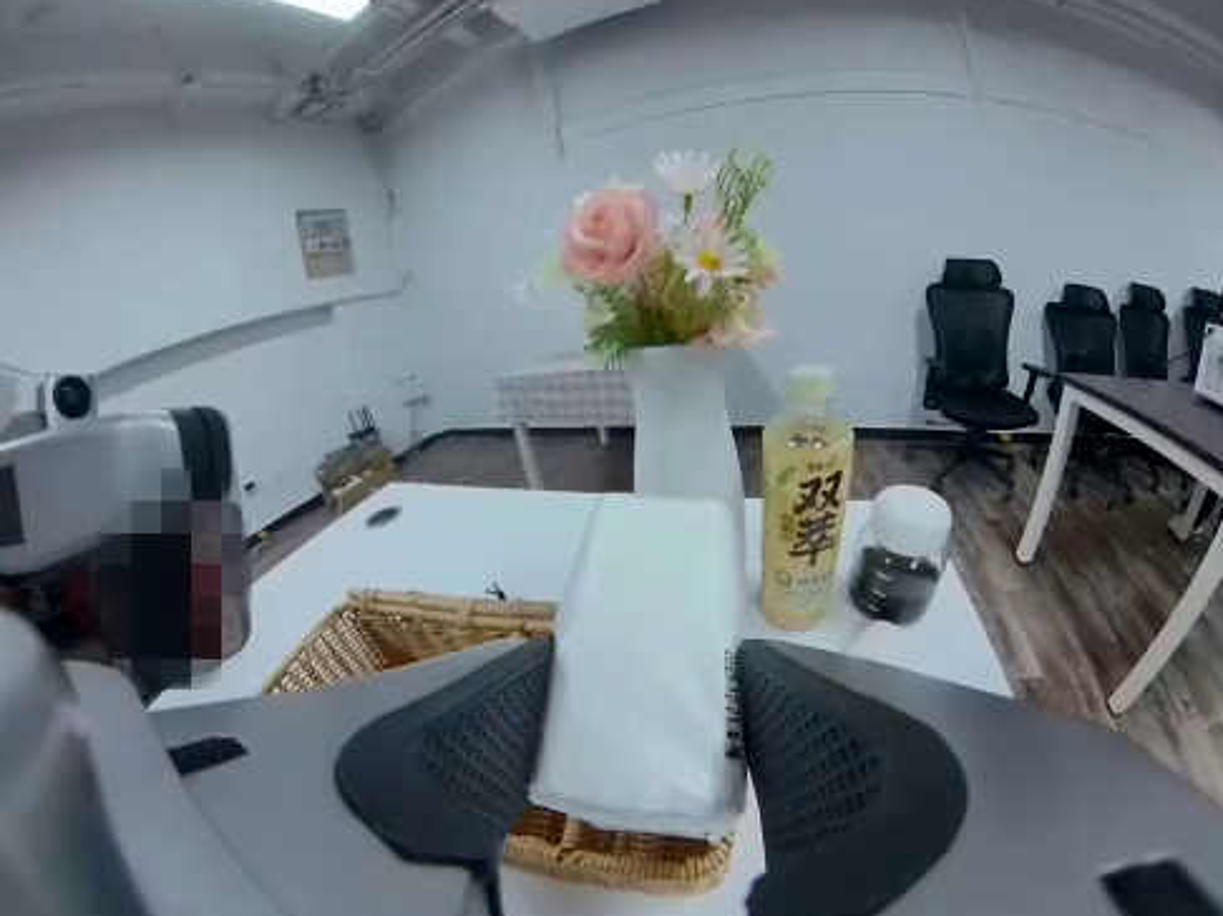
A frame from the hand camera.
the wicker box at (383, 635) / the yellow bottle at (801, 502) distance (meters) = 0.327
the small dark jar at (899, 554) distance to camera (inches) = 9.7
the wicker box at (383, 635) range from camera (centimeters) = 24.8
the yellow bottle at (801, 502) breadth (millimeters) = 55
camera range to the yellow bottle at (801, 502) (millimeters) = 227
